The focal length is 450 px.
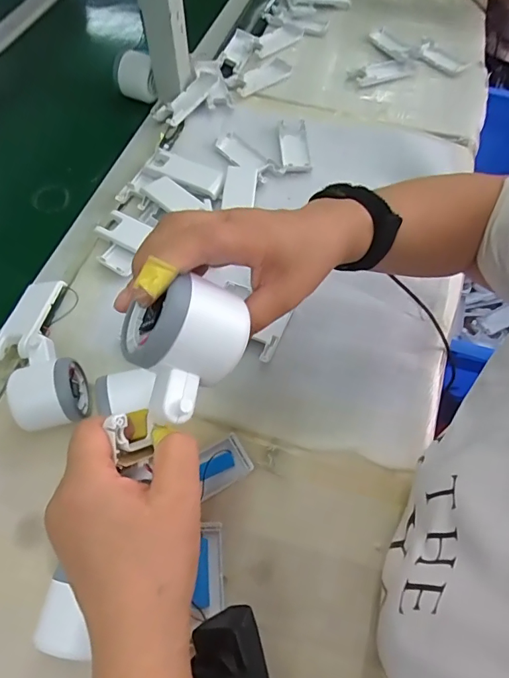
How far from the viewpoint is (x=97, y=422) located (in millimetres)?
236

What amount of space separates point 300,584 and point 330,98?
626mm

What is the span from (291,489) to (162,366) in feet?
0.709

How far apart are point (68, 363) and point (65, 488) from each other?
0.217 meters

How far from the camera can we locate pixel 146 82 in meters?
0.625

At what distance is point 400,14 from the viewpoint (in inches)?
30.31

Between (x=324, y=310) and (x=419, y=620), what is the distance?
30.2 centimetres

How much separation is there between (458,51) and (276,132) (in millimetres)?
340

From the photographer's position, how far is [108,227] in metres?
0.529

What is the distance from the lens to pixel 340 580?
358 millimetres

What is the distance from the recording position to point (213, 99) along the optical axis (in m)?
0.633

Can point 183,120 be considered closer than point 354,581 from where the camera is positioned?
No

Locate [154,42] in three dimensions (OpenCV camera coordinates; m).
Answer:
(-0.126, -0.373, 0.582)

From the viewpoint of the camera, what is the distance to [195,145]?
1.970 ft

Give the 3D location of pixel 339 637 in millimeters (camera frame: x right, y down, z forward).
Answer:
(66, 231, 338)

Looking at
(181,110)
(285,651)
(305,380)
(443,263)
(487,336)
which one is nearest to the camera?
(285,651)

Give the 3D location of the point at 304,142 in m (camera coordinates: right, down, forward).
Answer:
(0.067, -0.264, 0.617)

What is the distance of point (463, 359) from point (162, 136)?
48.3 cm

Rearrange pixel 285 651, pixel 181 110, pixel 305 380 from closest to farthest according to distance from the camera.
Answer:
pixel 285 651
pixel 305 380
pixel 181 110

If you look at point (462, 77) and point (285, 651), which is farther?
point (462, 77)

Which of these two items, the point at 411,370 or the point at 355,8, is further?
the point at 355,8

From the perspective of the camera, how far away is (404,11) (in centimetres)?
78.2

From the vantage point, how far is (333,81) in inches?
26.67
